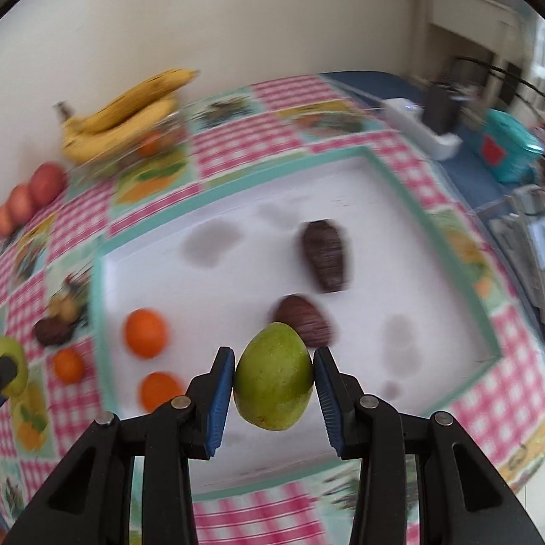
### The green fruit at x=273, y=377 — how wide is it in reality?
The width of the green fruit at x=273, y=377 is 1.4 inches.

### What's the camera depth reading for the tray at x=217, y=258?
Along the camera's viewing axis, the tray at x=217, y=258 is 8.6 inches out.

